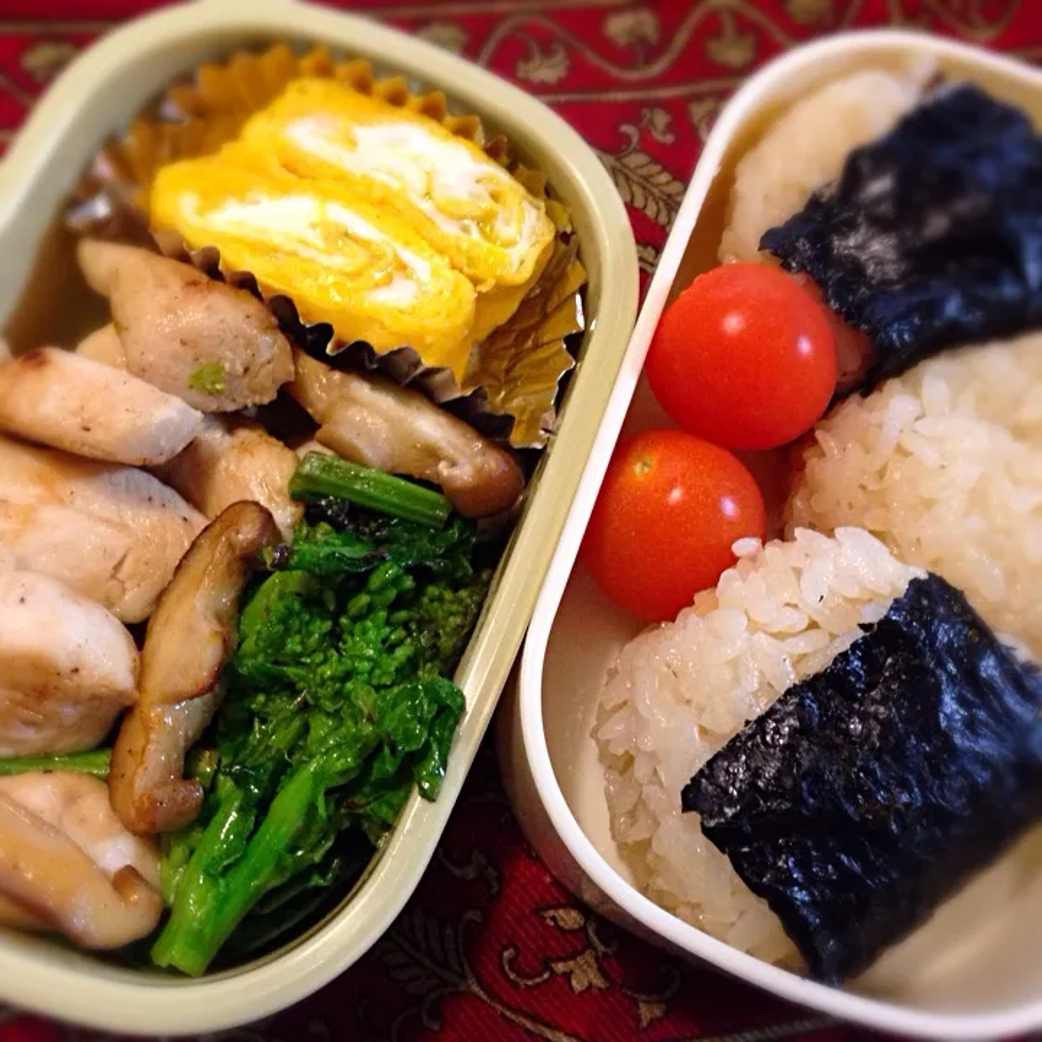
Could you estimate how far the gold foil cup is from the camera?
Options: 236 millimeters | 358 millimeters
236 millimeters
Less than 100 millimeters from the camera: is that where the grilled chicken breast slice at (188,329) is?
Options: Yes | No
No
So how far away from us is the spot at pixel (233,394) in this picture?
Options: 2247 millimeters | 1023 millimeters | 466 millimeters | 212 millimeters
212 millimeters
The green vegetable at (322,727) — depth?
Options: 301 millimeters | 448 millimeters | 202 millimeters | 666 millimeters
202 millimeters
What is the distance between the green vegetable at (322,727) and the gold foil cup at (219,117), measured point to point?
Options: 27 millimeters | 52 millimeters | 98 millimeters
98 millimeters
